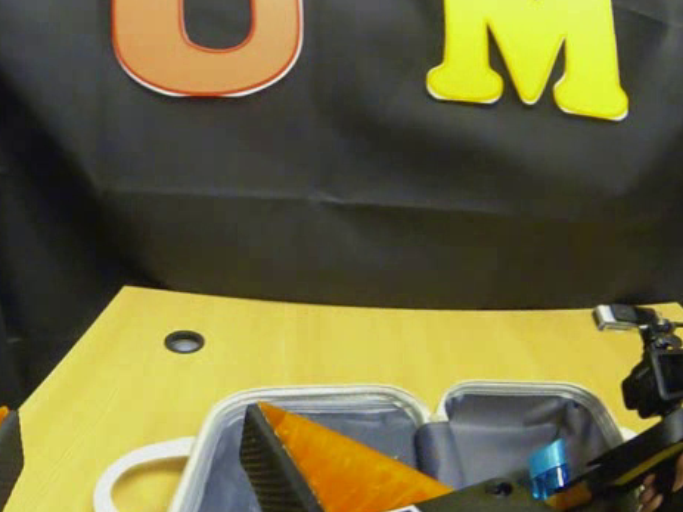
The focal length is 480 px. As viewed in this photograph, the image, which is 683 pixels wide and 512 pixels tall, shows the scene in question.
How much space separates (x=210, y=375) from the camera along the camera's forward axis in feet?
1.614

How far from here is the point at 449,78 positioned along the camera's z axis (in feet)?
1.944

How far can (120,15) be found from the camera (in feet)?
1.747

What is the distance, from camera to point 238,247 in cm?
67.1

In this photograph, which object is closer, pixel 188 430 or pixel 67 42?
pixel 188 430

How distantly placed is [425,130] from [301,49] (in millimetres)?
206

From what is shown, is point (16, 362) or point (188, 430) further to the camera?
point (16, 362)

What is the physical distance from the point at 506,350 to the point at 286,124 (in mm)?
467

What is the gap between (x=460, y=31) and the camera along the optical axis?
0.571m

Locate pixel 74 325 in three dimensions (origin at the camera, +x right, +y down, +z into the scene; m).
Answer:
(-0.457, 0.150, 0.716)

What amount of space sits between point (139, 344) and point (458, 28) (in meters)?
0.631

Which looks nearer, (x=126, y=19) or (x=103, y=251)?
(x=126, y=19)

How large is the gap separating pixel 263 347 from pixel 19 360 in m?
0.509

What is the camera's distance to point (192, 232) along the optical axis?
655mm

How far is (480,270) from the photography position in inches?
27.72

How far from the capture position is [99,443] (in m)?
0.350

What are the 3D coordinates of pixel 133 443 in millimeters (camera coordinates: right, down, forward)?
(-168, 197, 362)

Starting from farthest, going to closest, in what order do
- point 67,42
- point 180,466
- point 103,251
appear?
point 103,251, point 67,42, point 180,466

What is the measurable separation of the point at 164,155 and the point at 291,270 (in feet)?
0.871

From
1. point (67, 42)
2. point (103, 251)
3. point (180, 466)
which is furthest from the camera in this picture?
point (103, 251)

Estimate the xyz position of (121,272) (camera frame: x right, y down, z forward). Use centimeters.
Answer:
(-34.9, 3.4, 68.9)

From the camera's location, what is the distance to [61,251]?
66.1 cm

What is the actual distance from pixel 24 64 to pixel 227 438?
24.82 inches
